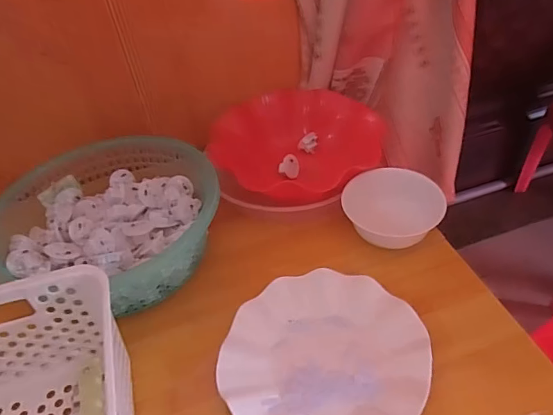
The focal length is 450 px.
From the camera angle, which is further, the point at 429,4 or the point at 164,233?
the point at 429,4

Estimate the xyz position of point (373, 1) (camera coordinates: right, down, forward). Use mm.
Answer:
(121, -257, 558)

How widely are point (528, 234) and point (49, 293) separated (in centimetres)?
108.5

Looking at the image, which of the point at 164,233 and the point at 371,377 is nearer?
the point at 371,377

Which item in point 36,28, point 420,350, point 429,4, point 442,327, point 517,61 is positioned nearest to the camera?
point 420,350

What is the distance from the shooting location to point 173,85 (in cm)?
61.1

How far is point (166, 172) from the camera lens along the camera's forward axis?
0.59 meters

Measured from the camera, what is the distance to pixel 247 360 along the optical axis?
0.42 meters

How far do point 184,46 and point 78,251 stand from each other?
292 mm

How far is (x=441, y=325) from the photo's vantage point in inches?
18.34

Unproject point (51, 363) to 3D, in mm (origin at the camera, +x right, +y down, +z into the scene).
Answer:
(-211, 147, 440)

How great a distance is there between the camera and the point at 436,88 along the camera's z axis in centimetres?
67.3

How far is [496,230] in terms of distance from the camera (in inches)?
48.43

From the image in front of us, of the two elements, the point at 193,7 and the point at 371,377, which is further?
the point at 193,7

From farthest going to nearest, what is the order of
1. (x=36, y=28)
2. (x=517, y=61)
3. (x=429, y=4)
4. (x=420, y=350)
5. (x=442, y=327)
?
(x=517, y=61)
(x=429, y=4)
(x=36, y=28)
(x=442, y=327)
(x=420, y=350)

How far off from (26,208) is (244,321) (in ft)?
0.95

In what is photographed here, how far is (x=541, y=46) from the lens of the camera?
109.4 cm

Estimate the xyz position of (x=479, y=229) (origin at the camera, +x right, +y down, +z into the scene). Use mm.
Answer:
(570, 61, 1237)

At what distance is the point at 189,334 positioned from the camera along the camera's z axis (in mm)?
466

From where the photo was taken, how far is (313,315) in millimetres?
456

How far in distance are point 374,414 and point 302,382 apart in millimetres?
70

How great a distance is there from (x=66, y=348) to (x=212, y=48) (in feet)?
1.32

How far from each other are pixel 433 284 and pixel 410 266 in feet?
0.11
